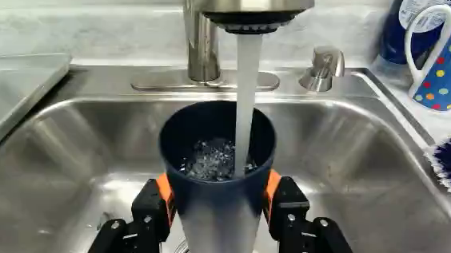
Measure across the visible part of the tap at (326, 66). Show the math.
True size ≈ 7.1 cm
Edges: (315, 90), (335, 48)
Size in pixels = √((335 - 315)² + (90 - 48)²) = 47 px
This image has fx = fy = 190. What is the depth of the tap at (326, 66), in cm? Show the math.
Distance from the camera = focal length · true size / size in pixels = 190 · 7.1 / 47 = 28.7 cm
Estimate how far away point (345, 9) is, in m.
0.330
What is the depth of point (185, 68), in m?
0.371
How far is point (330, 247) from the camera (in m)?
0.104
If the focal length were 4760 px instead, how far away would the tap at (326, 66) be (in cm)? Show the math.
Distance from the camera = focal length · true size / size in pixels = 4760 · 7.1 / 47 = 719.1 cm
